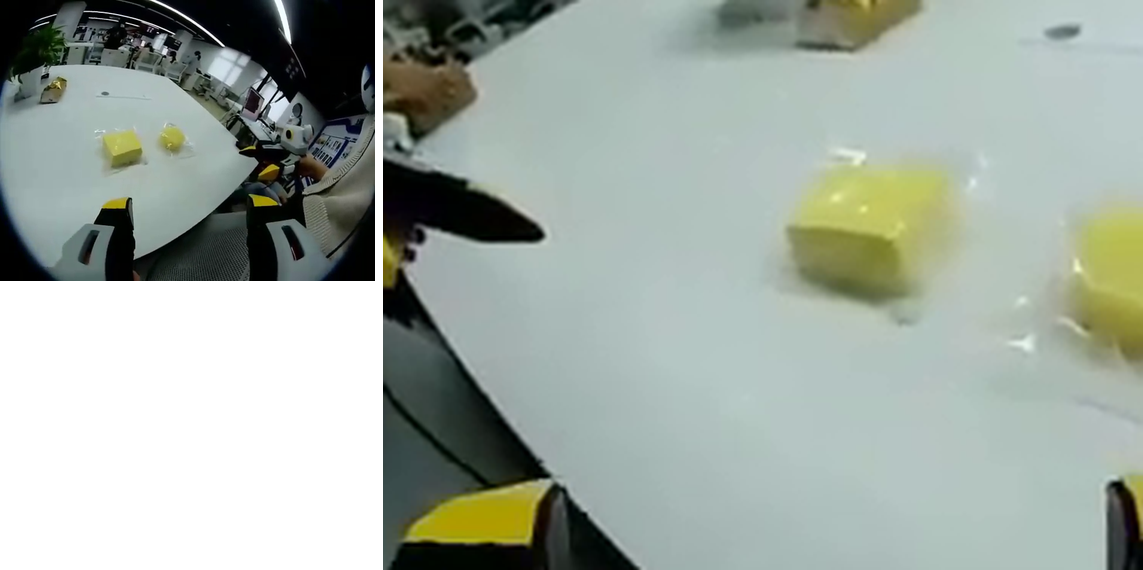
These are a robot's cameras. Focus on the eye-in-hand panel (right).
the rounder block located at 1141,269 distance from viewpoint (meters) = 0.288
camera depth of the square block located at 869,224 (meters) = 0.376
estimated width of the square block located at 869,224 (meters) = 0.098
the packet located at 863,1 camera distance (meters) = 0.731
